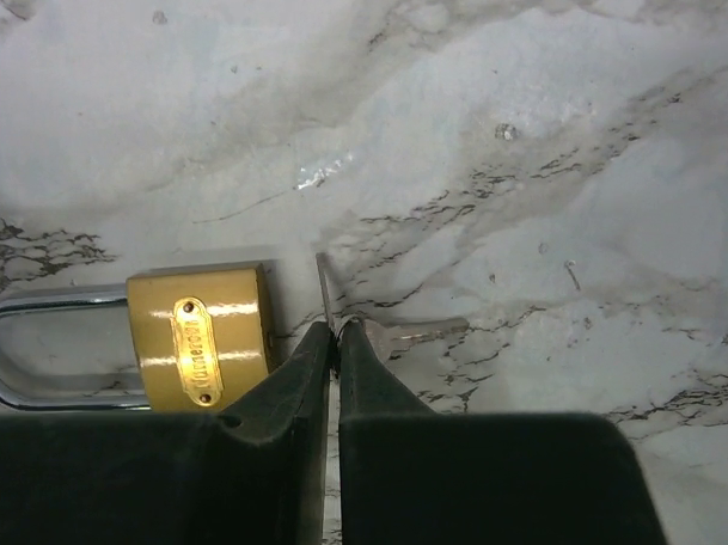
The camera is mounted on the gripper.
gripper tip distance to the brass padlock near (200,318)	5 cm.
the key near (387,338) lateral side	Right.
